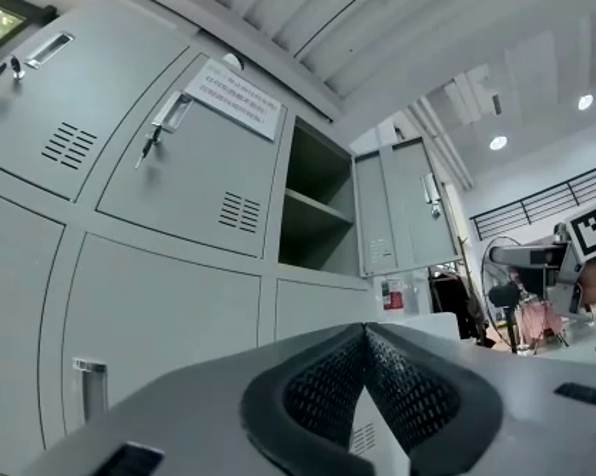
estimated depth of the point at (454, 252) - 41.7 centimetres
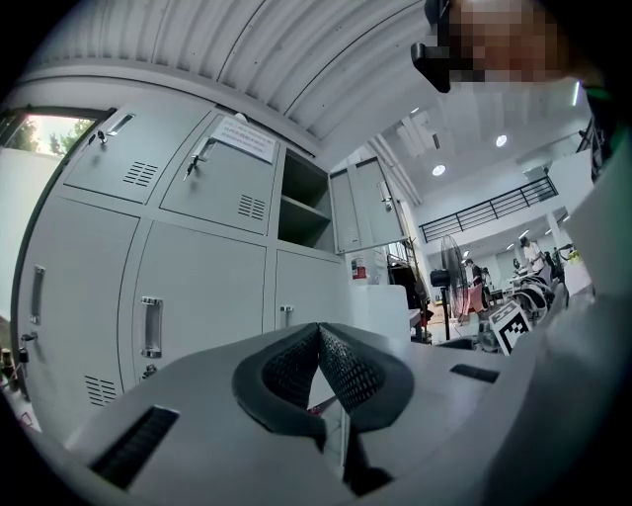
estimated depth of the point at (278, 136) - 123.3 centimetres
